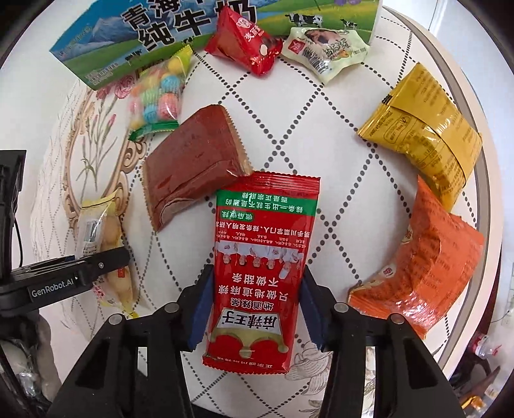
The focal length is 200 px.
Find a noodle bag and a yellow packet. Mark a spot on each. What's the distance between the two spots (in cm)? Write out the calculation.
Noodle bag: pixel (266, 212), depth ≈ 10.8 cm
Yellow packet: pixel (113, 285), depth ≈ 15.1 cm
Offset across the image ≈ 16.1 cm
Depth offset = 15.1 - 10.8 = 4.3 cm
Straight-line distance = sqrt(offset across the image^2 + depth offset^2) = sqrt(16.1^2 + 4.3^2) = 16.7 cm
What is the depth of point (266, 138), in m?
0.137
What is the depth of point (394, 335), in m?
0.052
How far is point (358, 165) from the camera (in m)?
0.119
